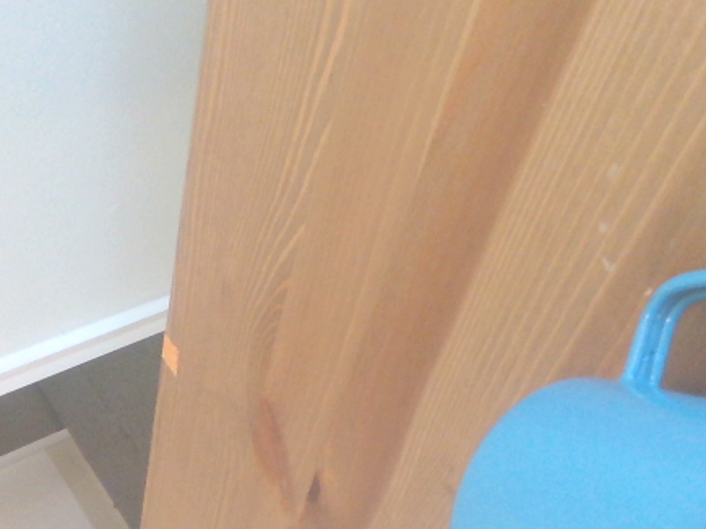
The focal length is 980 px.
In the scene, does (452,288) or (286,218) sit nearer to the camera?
(452,288)

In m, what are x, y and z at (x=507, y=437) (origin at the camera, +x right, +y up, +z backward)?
(0.038, -0.043, -0.245)

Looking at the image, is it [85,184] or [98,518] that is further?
[98,518]

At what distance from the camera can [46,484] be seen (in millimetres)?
2976

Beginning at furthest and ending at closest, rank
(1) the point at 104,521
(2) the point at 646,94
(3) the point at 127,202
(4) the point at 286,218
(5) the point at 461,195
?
(1) the point at 104,521
(3) the point at 127,202
(4) the point at 286,218
(5) the point at 461,195
(2) the point at 646,94

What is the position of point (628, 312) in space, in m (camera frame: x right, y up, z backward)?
(0.078, -0.014, -0.284)

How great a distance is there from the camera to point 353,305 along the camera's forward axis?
1.277 ft

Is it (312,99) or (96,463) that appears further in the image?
(96,463)

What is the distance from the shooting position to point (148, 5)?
2.475 ft

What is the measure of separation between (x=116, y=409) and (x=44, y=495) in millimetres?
406

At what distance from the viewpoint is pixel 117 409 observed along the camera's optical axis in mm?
2791

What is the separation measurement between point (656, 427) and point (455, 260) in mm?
123

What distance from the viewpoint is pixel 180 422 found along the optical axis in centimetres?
56.8

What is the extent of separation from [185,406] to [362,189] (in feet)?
0.797

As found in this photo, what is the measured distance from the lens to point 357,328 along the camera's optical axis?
0.391 m

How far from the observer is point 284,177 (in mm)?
401

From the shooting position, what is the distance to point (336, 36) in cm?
35.0

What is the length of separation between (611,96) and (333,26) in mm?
118

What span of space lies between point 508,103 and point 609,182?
0.133 feet

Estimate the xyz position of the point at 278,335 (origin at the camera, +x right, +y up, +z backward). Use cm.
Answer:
(-3.4, -3.2, -44.4)

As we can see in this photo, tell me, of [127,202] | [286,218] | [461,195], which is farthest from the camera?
[127,202]

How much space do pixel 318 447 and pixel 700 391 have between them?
0.210 meters

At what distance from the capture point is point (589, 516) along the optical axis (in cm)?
21.3
